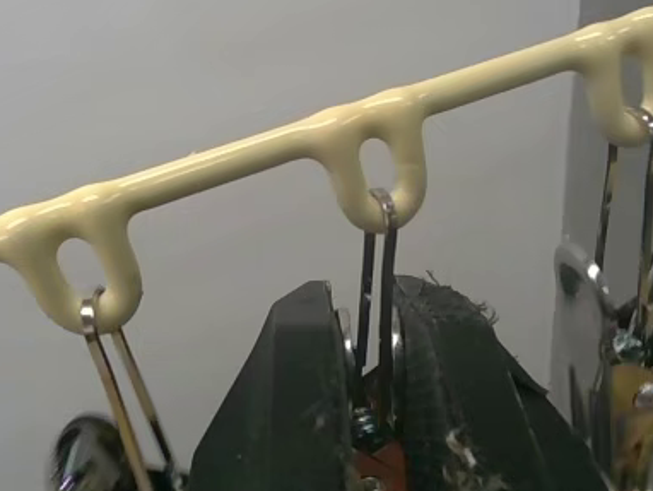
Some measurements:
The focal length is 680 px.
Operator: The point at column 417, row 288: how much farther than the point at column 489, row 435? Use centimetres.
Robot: 2.6 cm
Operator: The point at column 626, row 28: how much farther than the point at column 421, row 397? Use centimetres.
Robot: 4.3 cm
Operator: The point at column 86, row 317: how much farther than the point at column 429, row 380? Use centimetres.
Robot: 3.1 cm
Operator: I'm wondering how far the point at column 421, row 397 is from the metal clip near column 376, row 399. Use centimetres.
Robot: 1.6 cm
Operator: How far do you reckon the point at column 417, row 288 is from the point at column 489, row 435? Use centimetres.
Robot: 2.9 cm
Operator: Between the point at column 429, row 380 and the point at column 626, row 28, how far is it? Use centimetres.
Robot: 8.1 cm
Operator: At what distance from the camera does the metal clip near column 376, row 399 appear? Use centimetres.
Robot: 9.1 cm
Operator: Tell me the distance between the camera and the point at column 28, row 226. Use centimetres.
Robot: 9.9 cm
